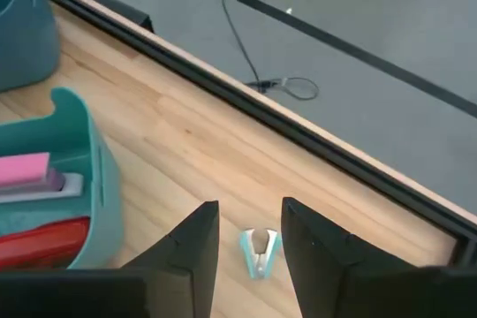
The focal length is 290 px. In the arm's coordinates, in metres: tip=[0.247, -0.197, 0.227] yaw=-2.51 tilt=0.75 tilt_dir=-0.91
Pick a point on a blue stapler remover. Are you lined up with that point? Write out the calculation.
Blue stapler remover: pixel (260, 259)
Spot straight below the gripper: (241, 255)
Offset right in the picture ≈ 0.020 m
Offset up in the picture ≈ -0.005 m
Picture right, in the arm's axes = (cos(yaw), sin(yaw)) = (cos(-2.51), sin(-2.51)) = (-0.807, -0.590)
Picture up, in the arm's axes = (-sin(yaw), cos(yaw)) = (0.590, -0.807)
Move = offset right × picture right + offset up × picture up = 0.020 × (-0.807, -0.590) + (-0.005) × (0.590, -0.807) = (-0.019, -0.008) m
Target = tip + move = (0.247, -0.197) + (-0.019, -0.008) = (0.228, -0.205) m
Distance to move = √((-0.019)² + (-0.008)²) = 0.021 m
Lined up (within 0.02 m)? 0.021 ≥ 0.02, so no
